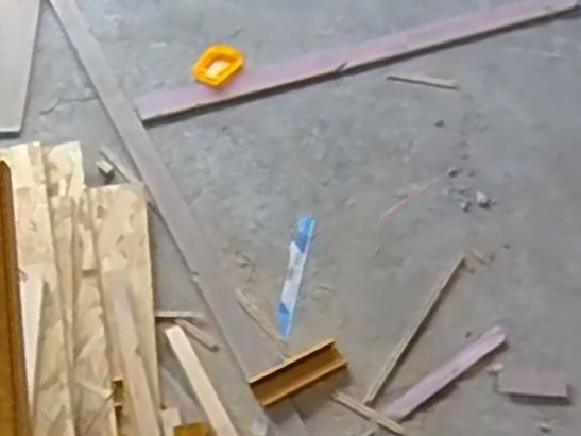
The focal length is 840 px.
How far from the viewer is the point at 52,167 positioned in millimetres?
1582

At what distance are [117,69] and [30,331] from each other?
2.097 feet

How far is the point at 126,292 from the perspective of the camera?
1470 millimetres

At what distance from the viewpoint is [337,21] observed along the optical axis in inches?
73.04

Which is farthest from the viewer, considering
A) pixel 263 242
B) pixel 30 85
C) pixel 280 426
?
pixel 30 85

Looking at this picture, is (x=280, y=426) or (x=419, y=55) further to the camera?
(x=419, y=55)

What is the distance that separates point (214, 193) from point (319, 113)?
284 mm

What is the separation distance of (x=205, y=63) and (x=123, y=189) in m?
0.356

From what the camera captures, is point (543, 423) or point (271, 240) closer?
point (543, 423)

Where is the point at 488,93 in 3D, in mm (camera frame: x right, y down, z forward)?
(401, -255, 1723)

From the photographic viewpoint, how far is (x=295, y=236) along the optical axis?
1.556 metres

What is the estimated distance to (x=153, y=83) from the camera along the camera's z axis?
5.716 feet

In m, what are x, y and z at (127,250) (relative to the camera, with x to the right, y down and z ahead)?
(-0.295, 0.059, 1.517)

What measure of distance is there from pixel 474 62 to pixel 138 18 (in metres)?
0.743

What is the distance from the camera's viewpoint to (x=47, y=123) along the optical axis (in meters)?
1.689

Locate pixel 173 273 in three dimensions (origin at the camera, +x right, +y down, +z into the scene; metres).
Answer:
(-0.210, 0.100, 1.509)

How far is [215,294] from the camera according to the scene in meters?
1.482

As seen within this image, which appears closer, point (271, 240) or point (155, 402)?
point (155, 402)

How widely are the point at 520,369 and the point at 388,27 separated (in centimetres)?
78.9

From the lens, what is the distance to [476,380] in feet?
4.722

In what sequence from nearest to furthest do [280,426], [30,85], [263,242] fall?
[280,426], [263,242], [30,85]

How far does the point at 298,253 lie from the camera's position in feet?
5.081

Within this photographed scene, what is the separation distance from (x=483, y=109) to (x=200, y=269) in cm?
66.7
